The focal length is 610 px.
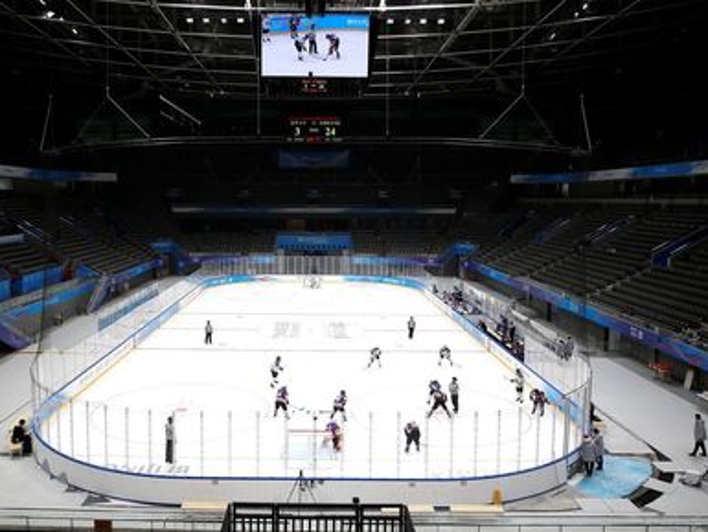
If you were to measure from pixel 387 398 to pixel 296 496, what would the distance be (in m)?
7.05

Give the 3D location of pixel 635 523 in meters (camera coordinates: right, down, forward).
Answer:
(4.96, 4.56, 11.25)

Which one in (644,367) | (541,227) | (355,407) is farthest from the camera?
(541,227)

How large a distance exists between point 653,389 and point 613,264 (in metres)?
10.2

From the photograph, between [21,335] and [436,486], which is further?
[21,335]

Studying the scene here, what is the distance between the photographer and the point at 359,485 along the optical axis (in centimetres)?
1222

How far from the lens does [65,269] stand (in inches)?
1196

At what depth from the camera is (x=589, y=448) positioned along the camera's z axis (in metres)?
14.1

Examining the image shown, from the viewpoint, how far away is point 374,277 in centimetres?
4613

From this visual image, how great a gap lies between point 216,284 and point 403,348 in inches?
851

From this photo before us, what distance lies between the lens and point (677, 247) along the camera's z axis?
2761cm

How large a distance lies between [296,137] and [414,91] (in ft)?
55.2

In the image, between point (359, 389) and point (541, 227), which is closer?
point (359, 389)

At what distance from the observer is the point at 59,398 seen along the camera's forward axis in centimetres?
1629

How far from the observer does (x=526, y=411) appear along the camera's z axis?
17913 millimetres

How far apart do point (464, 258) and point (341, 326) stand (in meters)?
19.9

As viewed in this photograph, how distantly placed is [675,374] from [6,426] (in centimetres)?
2138

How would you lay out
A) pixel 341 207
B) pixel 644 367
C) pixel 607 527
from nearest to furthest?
pixel 607 527
pixel 644 367
pixel 341 207

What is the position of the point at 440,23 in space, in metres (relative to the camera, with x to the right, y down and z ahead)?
(3.43, -9.72, 24.40)

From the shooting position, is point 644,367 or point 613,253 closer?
point 644,367

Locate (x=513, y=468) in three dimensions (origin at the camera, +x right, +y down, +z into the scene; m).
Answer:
(3.46, 4.40, 13.63)

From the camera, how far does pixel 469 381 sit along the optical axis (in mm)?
20957

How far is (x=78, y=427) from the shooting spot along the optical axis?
1523 centimetres
